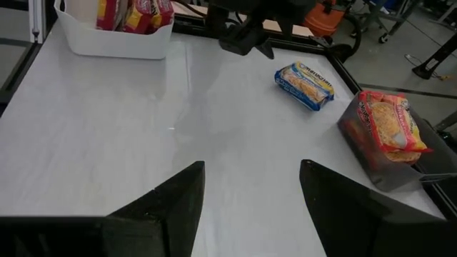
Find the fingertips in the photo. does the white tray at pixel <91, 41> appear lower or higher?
higher

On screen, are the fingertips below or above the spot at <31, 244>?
above

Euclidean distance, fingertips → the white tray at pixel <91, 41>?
43.7 centimetres

